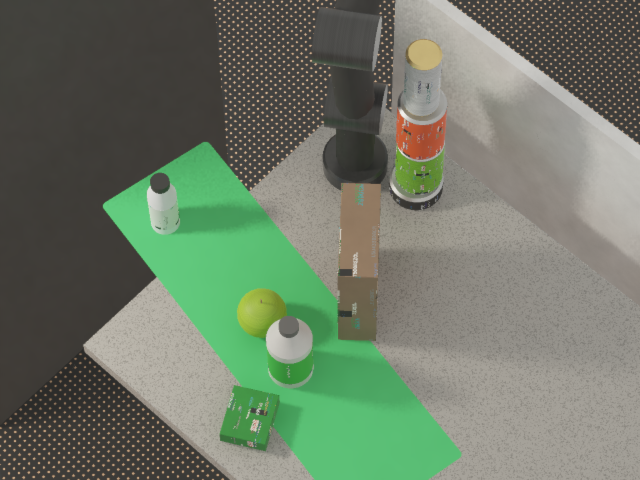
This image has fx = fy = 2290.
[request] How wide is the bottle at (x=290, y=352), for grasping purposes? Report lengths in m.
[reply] Approximately 0.07 m
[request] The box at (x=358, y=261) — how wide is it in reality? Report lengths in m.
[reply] Approximately 0.06 m
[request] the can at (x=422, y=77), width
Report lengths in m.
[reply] Approximately 0.05 m
